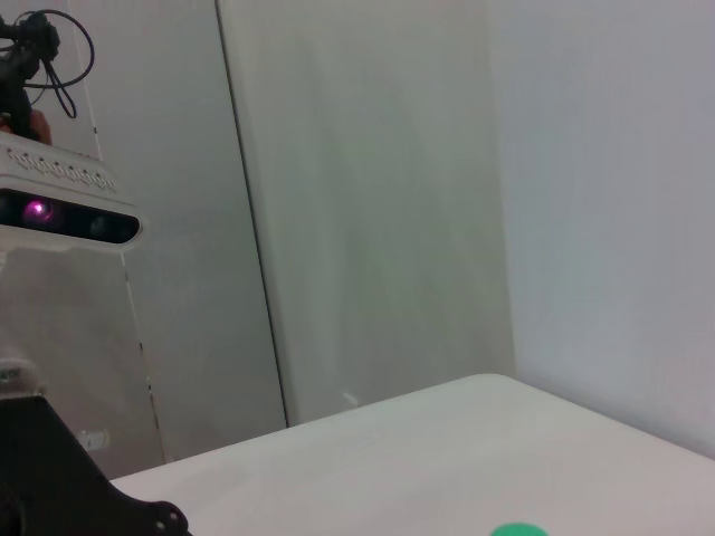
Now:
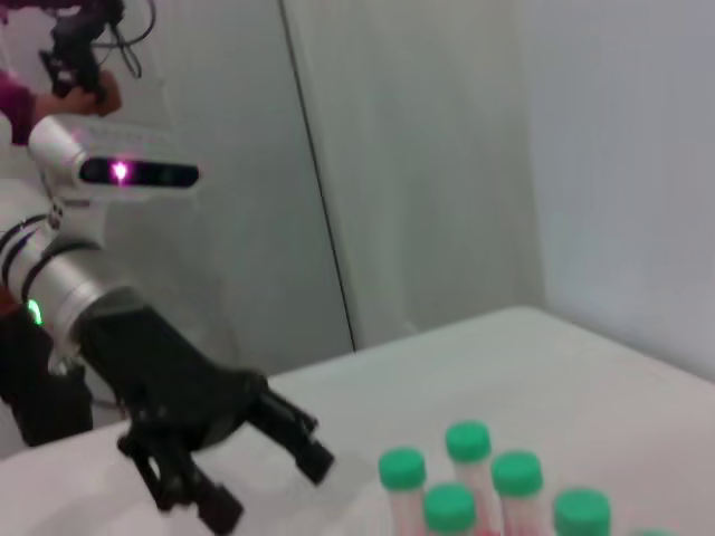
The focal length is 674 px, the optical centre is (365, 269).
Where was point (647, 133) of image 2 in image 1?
[648, 180]
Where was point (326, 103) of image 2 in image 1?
[272, 157]
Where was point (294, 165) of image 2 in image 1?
[233, 220]
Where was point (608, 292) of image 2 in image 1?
[593, 359]
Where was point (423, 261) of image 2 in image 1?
[369, 325]
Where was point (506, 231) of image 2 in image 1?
[462, 294]
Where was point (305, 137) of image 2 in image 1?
[246, 192]
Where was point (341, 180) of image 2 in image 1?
[282, 237]
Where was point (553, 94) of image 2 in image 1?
[536, 138]
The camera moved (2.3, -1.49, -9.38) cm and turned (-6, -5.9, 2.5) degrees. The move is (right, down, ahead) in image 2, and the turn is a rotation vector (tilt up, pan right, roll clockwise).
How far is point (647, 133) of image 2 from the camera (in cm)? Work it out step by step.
Match in image 1: (648, 180)
Lens distortion: small
Corrected for the turn = (648, 180) rotated by (6, 5.9, -2.5) degrees = (735, 85)
Parallax in x = 735 - 647 = 88 px
Pixels from centre = 735 - 365 = 370 px
Depth = (focal length · move right - pixels from centre · move ahead) / parallax = (674 · 2.3 - 370 · (-9.38)) / 88 = (1550.2 - (-3470.6)) / 88 = 5020.8 / 88 = 57.1 cm
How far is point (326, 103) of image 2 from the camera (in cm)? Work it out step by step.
Match in image 1: (272, 157)
Lens distortion: small
Corrected for the turn = (272, 157) rotated by (6, 5.9, -2.5) degrees = (334, 87)
Parallax in y = 87 - 103 = -16 px
Pixels from centre = 87 - 269 = -182 px
Depth = (focal length · move down - pixels from centre · move ahead) / parallax = (674 · (-1.49) - (-182) · (-9.38)) / (-16) = (-1004.26 - 1707.16) / (-16) = -2711.42 / (-16) = 169.5 cm
